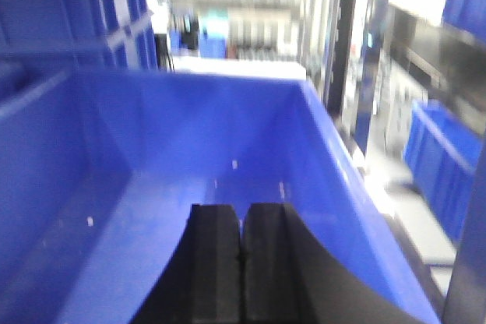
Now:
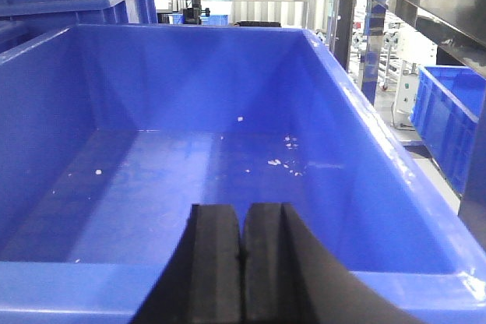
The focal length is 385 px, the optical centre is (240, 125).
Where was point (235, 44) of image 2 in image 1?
[232, 92]
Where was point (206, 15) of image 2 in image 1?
[204, 36]
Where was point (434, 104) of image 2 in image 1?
[426, 144]
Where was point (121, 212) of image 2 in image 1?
[112, 269]
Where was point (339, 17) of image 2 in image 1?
[335, 56]
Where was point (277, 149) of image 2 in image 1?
[271, 197]
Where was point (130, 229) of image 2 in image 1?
[120, 289]
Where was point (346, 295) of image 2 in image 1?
on the gripper
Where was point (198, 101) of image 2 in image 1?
[194, 146]
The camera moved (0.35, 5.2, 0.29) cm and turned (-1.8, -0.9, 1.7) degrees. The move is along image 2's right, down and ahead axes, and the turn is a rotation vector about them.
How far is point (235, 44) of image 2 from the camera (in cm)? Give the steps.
Match in image 1: (232, 92)
Lens distortion: small
With the camera's turn undone = (232, 92) rotated by (1.8, 0.9, -1.7) degrees = (237, 80)
Disparity in y = 80 - 44 = 36 px
Pixels from centre = 80 - 125 = -45 px
Depth = (focal length * move down - pixels from centre * move ahead) / disparity = (385 * 5.2 - (-45) * 0.29) / 36 = (2002 - (-13.05)) / 36 = 2015.05 / 36 = 56.0 cm
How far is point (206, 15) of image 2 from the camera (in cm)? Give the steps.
Match in image 1: (204, 36)
Lens distortion: small
With the camera's turn undone = (204, 36) rotated by (1.8, 0.9, -1.7) degrees = (207, 24)
Disparity in y = 24 - 15 = 9 px, too small to triangulate
Depth: about 229.4 cm
